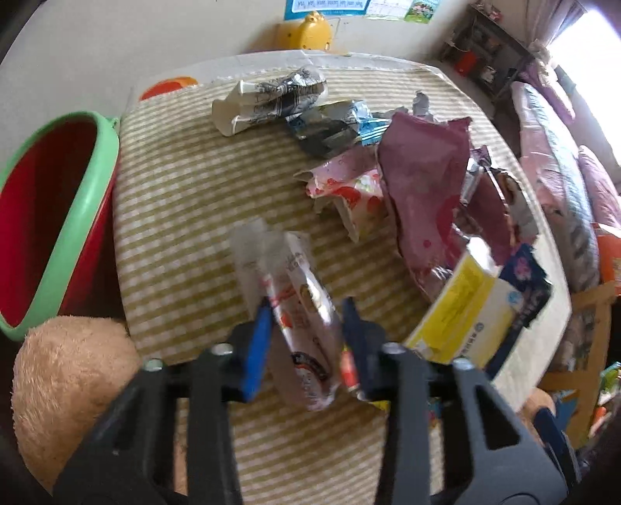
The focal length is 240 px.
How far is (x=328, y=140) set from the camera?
167 millimetres

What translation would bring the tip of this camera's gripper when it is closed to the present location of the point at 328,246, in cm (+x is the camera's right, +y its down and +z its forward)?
(1.4, -3.4, 3.2)

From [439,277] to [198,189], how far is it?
6.92 inches

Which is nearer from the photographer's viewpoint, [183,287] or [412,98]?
[183,287]

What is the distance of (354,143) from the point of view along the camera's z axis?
0.150 metres

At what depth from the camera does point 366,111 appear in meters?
0.142

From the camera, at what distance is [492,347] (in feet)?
0.339

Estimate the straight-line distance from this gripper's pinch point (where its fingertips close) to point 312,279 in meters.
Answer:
0.022

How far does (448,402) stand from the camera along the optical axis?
0.181 ft

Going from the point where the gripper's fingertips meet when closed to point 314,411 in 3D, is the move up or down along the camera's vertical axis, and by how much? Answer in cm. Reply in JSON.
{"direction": "down", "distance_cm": 7.2}

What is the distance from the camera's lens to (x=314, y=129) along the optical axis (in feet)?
0.550

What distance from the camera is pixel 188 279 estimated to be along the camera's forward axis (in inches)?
5.36

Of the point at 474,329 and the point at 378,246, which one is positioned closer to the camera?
the point at 474,329

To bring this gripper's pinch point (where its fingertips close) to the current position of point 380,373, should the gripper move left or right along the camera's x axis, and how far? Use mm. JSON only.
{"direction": "right", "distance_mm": 25}

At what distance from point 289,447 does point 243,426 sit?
34mm

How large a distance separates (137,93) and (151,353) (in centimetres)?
27.1

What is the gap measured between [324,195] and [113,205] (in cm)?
16.3

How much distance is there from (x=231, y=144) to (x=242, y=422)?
7.97 inches

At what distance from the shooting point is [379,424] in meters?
0.127

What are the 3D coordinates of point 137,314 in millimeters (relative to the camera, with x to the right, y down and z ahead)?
(-112, 45, 121)

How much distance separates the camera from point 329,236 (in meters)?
0.165

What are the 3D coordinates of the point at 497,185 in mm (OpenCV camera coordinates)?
(170, -53, 162)

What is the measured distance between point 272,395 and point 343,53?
0.406m

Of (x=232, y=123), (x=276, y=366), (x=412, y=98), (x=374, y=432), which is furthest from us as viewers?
(x=412, y=98)

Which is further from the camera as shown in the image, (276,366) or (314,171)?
(314,171)

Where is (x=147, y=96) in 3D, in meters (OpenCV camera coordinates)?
(-0.177, -0.163, 0.179)

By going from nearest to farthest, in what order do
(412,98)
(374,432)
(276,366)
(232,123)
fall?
1. (276,366)
2. (374,432)
3. (232,123)
4. (412,98)
